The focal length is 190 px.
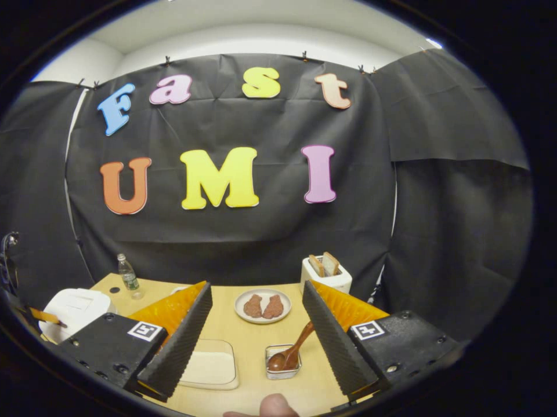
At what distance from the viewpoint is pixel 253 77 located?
79.0 centimetres

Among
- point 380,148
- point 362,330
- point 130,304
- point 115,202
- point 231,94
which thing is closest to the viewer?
point 362,330

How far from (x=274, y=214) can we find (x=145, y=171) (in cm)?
67.4

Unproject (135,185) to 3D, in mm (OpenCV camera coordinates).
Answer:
(-682, -132, 703)

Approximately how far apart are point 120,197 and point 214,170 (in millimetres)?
513

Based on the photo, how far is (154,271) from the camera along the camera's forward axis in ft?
2.50

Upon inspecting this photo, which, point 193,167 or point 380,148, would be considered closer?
point 193,167

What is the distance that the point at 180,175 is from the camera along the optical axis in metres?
0.77

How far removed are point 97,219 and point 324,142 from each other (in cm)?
126.4

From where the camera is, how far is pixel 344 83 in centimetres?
87.9

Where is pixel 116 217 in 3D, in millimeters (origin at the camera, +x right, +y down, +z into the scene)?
(-798, 48, 673)

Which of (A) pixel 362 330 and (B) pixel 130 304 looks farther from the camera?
(B) pixel 130 304

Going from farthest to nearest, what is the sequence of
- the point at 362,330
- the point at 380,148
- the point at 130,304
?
the point at 380,148, the point at 130,304, the point at 362,330

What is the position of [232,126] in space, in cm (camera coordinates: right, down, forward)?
(-20.7, -45.2, 80.6)

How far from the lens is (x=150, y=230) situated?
0.75 meters

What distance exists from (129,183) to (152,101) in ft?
1.73

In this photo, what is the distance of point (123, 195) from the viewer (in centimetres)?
68.0

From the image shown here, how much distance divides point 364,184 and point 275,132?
0.56 metres

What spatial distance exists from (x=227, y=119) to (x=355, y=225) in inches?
35.29

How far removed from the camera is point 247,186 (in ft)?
2.79

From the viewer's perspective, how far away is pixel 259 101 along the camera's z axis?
2.670 feet

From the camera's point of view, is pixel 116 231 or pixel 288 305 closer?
pixel 288 305

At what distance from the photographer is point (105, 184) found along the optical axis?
621 mm
